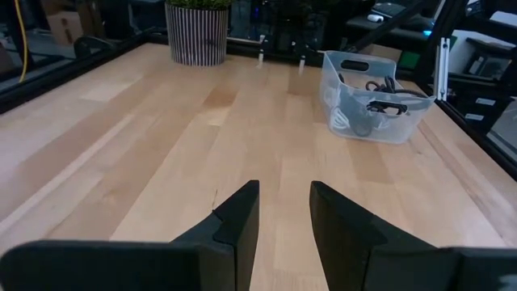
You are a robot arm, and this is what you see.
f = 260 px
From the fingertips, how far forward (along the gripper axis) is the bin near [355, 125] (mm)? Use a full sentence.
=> Along the tool axis, the bin near [355, 125] sits beyond the tool tip by 289 millimeters.
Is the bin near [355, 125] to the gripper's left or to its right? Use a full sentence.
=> To bring the tool in line with the bin near [355, 125], nudge it right.
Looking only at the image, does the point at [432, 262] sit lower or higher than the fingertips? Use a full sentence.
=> In the image, the point at [432, 262] appears lower than the fingertips.
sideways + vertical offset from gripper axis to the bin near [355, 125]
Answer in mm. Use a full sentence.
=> The in-plane displacement from the gripper axis to the bin near [355, 125] amounts to 132 millimeters to the right and 47 millimeters down.
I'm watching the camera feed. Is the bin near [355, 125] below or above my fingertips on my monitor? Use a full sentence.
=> The bin near [355, 125] appears above the fingertips in the image.
